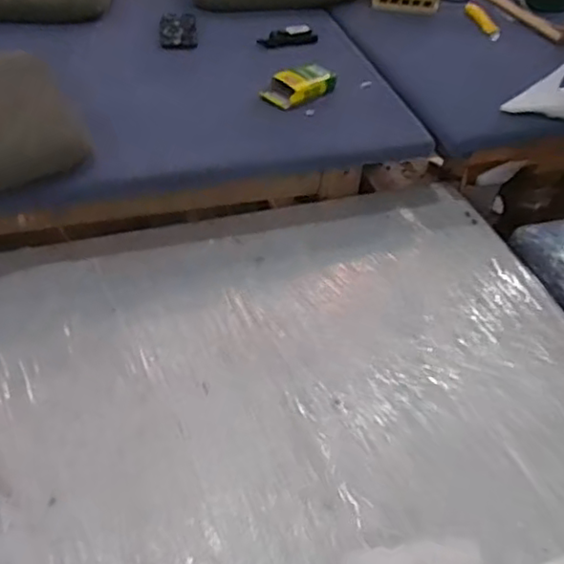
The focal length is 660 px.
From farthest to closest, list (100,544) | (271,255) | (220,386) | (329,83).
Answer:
(329,83) → (271,255) → (220,386) → (100,544)

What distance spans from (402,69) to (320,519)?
1029 millimetres

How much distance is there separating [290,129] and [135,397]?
0.581 meters

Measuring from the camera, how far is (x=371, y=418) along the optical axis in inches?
38.00

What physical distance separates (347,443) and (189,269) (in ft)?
1.366

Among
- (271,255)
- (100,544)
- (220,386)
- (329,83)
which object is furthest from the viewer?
(329,83)

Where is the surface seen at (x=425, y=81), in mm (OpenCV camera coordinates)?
(317, -442, 1450)

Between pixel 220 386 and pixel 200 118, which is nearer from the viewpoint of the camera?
pixel 220 386

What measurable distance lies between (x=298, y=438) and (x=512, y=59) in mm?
1043

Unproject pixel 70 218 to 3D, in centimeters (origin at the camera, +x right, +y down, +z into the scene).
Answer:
(-38.4, -11.5, 117.1)

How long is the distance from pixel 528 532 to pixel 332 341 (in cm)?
38.5

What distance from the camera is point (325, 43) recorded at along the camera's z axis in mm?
1483

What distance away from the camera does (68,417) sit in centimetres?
92.9

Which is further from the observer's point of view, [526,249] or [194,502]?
[526,249]

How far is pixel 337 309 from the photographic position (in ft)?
3.690

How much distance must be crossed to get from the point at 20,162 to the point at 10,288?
0.694 ft

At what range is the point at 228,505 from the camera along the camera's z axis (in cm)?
85.8

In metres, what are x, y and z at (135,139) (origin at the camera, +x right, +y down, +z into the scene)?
(-0.273, -0.266, 1.202)

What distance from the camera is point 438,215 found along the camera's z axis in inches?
50.93

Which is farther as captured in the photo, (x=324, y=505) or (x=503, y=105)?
(x=503, y=105)

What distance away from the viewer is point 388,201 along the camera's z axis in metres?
1.320

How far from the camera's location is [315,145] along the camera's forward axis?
1220 mm

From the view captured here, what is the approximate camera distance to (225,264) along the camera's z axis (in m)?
1.164
